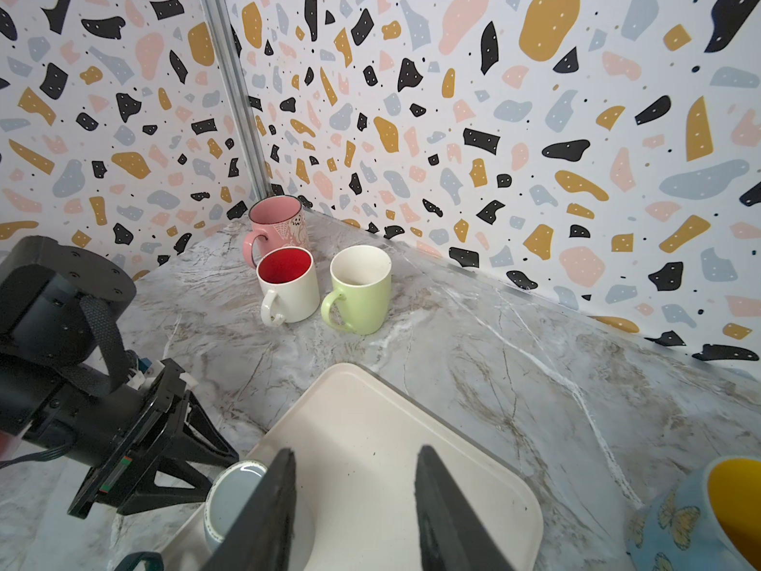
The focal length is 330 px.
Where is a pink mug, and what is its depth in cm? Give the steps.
Pixel: (287, 229)
Endpoints: (244, 238), (304, 217)
Size in the image = sqrt((304 - 244)^2 + (238 - 217)^2) = 64 px
Real size: about 9.5 cm
Depth = focal length * real size / size in the image = 330 * 9.5 / 64 = 49.0 cm
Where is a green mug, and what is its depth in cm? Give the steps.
Pixel: (361, 265)
Endpoints: (349, 331), (368, 245)
Size in the image = sqrt((368 - 349)^2 + (331 - 245)^2) = 88 px
Real size: about 11.8 cm
Depth = focal length * real size / size in the image = 330 * 11.8 / 88 = 44.3 cm
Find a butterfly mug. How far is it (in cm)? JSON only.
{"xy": [742, 517], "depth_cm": 25.2}
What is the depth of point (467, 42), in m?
0.417
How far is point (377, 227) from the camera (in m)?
0.684
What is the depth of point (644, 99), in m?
0.347
